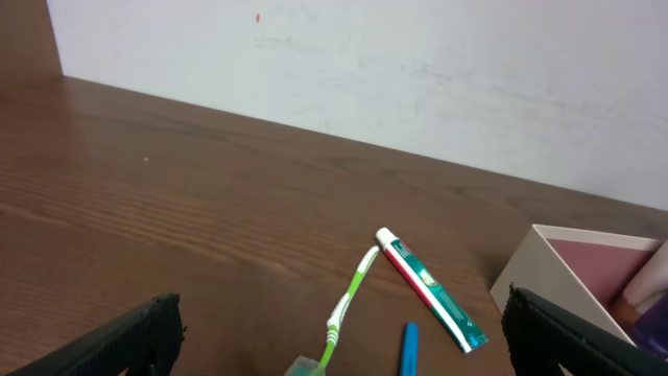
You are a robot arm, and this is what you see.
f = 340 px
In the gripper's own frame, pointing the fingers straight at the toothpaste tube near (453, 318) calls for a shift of 103mm right and 161mm down.
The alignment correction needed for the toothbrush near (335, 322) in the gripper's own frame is 1mm left and 148mm down.
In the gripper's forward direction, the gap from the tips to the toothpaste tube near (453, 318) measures 147mm.
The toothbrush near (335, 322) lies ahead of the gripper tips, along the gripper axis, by 130mm.
